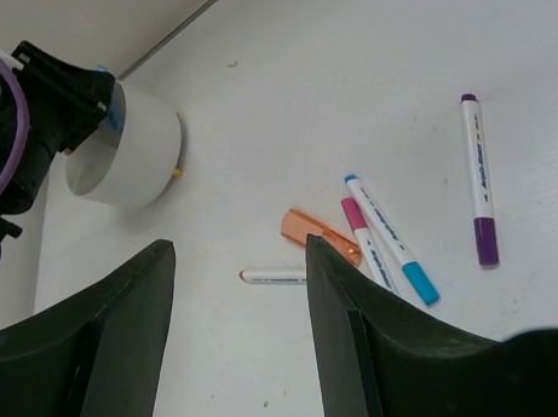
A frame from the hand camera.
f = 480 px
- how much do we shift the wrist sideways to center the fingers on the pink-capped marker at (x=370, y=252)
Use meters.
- Right: 0.095 meters.
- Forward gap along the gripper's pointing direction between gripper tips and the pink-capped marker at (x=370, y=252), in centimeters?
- 11.8 centimeters.
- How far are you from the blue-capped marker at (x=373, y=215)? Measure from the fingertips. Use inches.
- 9.8 inches.
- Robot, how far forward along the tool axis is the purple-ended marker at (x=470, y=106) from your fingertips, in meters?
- 0.183 meters.
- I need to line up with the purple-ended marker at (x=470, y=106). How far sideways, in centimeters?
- Right: 16.0 centimeters.
